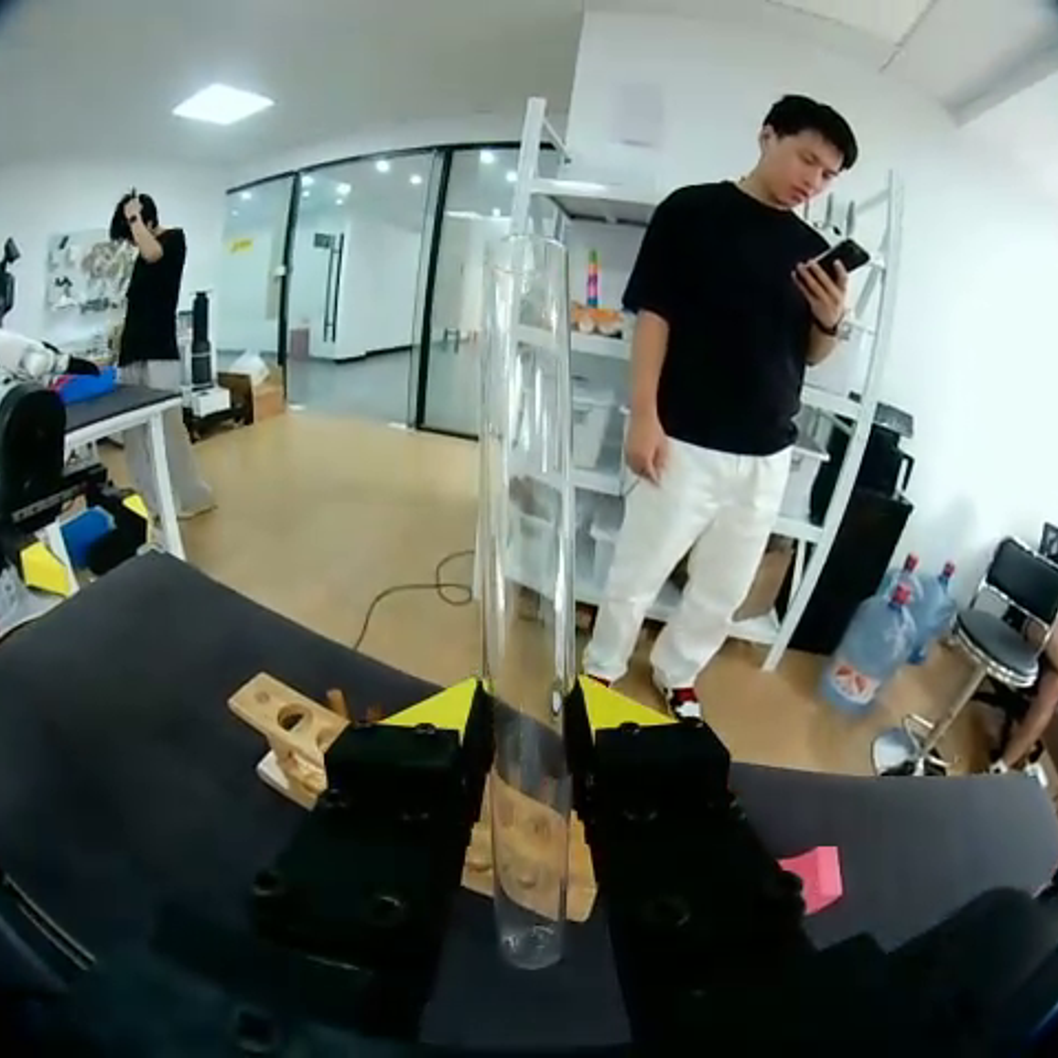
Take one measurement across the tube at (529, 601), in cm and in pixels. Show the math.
Physical size ≈ 1.9 cm
Edge pixels: (484, 602), (572, 601)
Apparent size = √((572 − 484)² + (602 − 601)²) = 88 px
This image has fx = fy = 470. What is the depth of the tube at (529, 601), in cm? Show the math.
Distance from the camera = focal length × physical size / apparent size = 470 × 1.9 / 88 = 10.1 cm
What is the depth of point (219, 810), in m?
0.212
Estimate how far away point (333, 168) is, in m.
2.963
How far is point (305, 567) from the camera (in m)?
1.773
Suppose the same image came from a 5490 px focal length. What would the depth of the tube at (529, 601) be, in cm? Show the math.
Distance from the camera = focal length × physical size / apparent size = 5490 × 1.9 / 88 = 118.5 cm
